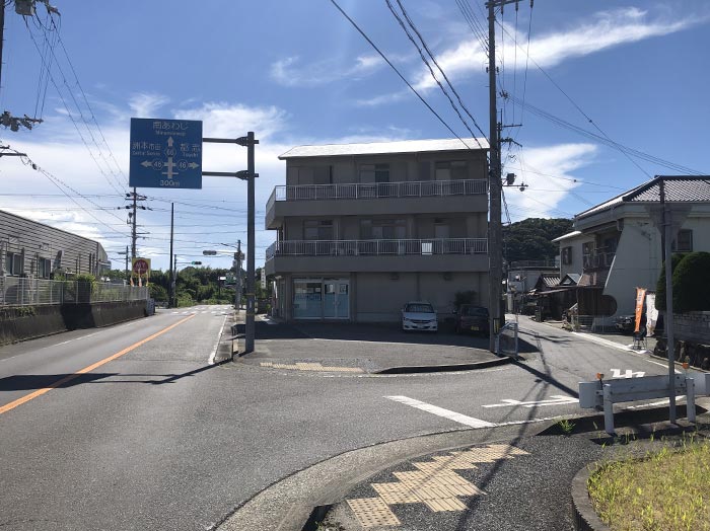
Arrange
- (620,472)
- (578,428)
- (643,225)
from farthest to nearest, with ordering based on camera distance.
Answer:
1. (643,225)
2. (578,428)
3. (620,472)

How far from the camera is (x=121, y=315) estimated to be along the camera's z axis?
37594 millimetres

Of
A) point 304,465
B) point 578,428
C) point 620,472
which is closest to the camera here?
point 620,472

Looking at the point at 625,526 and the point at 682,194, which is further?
the point at 682,194

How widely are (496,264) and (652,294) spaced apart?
26.5 ft

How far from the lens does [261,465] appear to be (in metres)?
6.15

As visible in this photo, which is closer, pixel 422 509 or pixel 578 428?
pixel 422 509

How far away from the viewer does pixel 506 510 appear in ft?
15.4

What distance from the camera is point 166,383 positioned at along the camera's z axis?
1168 centimetres

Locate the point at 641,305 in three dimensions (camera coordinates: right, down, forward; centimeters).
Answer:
(1114, 156, 2275)

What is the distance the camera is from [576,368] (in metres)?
16.5

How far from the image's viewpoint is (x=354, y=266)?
107ft

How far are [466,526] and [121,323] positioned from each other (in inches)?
1364

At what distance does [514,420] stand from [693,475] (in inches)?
147

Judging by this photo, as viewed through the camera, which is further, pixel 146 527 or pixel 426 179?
pixel 426 179

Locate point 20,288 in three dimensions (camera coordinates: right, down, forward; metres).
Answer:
(-12.60, 0.86, 22.06)

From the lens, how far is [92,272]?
47562 millimetres

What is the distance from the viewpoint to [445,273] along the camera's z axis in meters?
33.3

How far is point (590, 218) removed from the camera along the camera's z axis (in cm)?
3372

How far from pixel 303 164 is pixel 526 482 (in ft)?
101

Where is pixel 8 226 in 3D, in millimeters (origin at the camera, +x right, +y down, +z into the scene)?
(-17667, -1992, 29844)

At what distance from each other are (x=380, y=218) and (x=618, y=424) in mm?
26788

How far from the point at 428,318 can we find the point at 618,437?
20907mm
